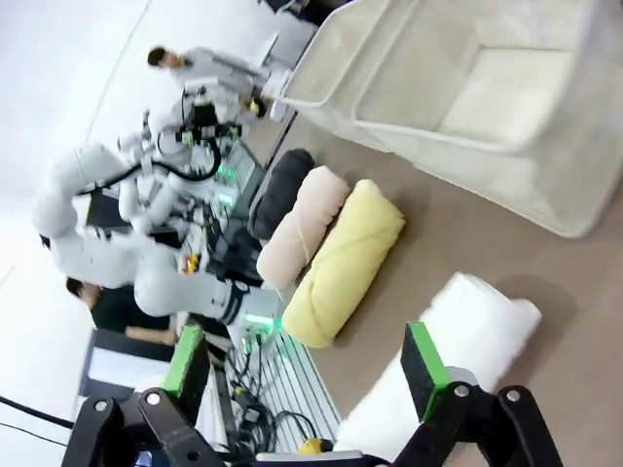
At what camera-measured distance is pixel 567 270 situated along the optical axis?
0.239 metres

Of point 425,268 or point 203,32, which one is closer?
point 425,268

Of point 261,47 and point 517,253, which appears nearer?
point 517,253

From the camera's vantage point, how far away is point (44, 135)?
3660 mm

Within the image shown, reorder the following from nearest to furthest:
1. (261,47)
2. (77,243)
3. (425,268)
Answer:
(425,268)
(77,243)
(261,47)

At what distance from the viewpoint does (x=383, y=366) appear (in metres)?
0.386

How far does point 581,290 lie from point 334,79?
0.622m

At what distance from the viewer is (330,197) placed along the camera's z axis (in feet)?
1.844

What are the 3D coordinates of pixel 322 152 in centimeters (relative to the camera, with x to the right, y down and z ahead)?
(2.3, -19.6, 77.2)

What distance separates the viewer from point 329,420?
0.636 meters

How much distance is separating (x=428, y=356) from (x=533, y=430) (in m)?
0.046

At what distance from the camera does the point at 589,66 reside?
0.521ft

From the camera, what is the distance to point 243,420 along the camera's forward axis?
0.881m

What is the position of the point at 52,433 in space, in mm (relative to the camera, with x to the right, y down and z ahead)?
(-1849, 1369, 1754)

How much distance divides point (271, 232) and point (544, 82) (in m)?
0.570

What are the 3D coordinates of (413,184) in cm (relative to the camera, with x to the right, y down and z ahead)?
(13.5, -7.6, 45.9)

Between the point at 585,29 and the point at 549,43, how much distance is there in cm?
19.8

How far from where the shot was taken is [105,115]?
3.910 m

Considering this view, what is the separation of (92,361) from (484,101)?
1.330m

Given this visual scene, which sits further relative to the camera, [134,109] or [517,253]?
[134,109]

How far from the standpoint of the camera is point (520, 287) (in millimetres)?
275

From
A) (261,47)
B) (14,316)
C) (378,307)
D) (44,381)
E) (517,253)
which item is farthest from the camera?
(261,47)

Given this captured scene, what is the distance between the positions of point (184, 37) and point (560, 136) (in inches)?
189.71
